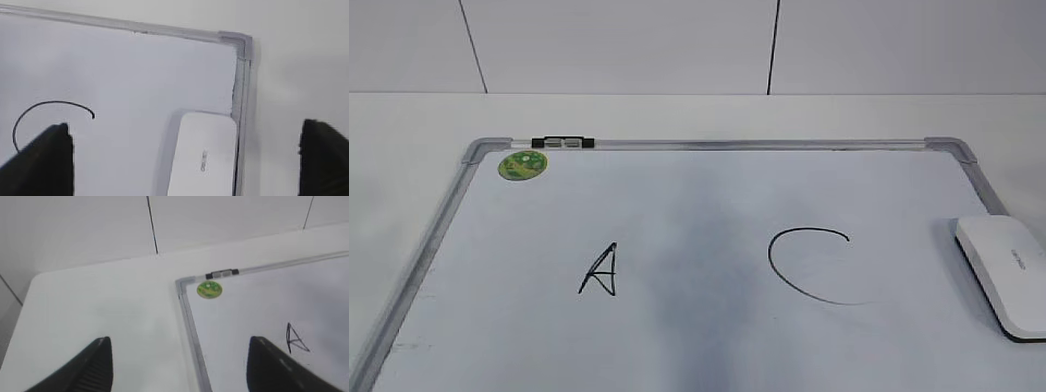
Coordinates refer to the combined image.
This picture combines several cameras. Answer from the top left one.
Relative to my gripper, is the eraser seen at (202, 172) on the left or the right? The lateral correction needed for the eraser seen at (202, 172) is to the right.
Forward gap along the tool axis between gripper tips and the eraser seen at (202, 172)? The fingertips would come level with the eraser seen at (202, 172) after a forward move of 258 millimeters.
